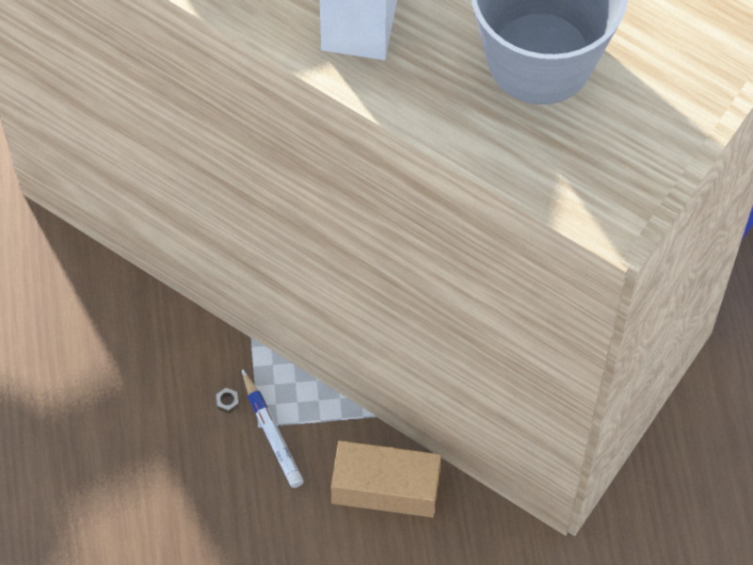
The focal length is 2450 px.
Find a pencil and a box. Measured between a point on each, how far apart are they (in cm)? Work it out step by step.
Pencil: at (273, 433), depth: about 185.7 cm
Box: at (385, 478), depth: about 181.3 cm
Offset in the image plane: about 9.0 cm
Depth offset = 185.7 - 181.3 = 4.4 cm
Total distance = sqrt(offset in the image plane^2 + depth offset^2) = sqrt(9.0^2 + 4.4^2) = 10.0 cm
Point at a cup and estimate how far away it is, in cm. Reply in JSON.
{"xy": [549, 37], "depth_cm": 147.6}
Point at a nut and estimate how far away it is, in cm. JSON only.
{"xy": [227, 394], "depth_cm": 187.7}
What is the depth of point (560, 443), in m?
1.690
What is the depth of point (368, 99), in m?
1.462
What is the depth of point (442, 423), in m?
1.798
